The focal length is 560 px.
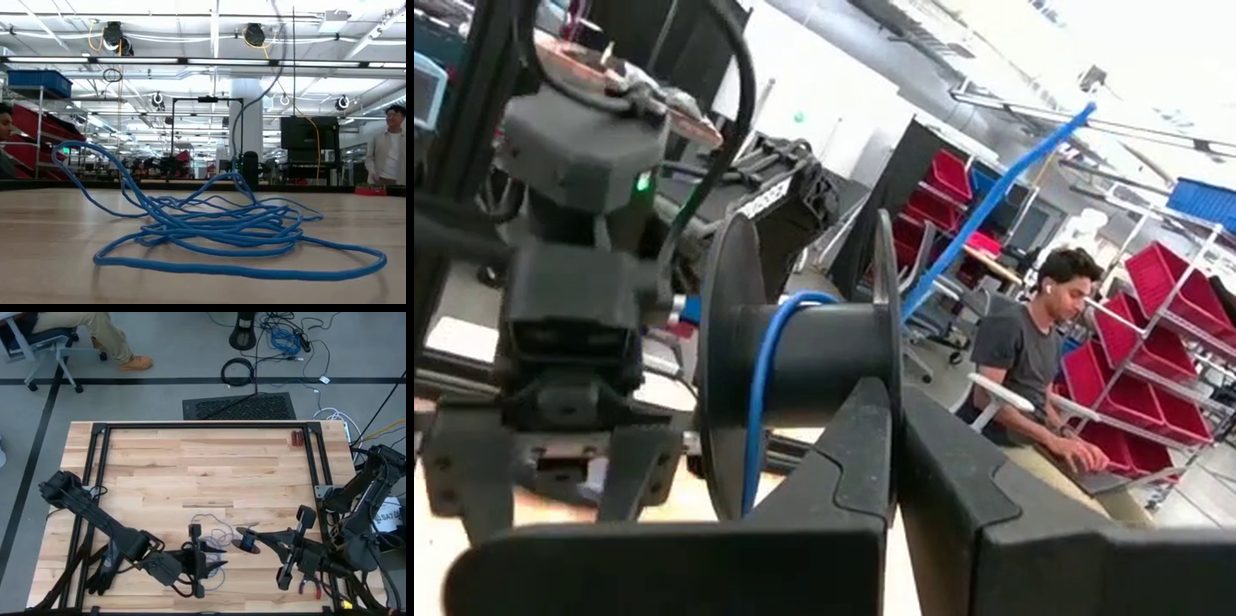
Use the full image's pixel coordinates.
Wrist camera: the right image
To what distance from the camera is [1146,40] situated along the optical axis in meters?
4.221

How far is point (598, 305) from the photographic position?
226 millimetres

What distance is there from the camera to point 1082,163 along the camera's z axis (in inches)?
205.50

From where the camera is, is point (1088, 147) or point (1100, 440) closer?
point (1100, 440)

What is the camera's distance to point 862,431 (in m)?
0.080

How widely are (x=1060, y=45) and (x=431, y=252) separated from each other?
5.249 metres

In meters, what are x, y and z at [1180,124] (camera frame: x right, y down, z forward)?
(2.899, -1.501, 4.417)

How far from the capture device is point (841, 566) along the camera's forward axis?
3.4 cm

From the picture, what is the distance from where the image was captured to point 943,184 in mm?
4735

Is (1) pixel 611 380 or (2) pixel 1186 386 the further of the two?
(2) pixel 1186 386

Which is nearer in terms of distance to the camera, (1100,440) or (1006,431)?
(1006,431)

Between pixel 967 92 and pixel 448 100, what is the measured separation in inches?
220.68

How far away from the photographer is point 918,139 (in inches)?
190.02

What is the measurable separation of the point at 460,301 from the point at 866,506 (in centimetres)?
253.3

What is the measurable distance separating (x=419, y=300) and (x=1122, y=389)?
3.304 metres

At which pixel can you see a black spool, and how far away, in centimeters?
[778,385], 12.8 centimeters

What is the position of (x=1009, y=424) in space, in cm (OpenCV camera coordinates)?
(65.9, 42.0, 196.2)

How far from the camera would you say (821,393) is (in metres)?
0.127
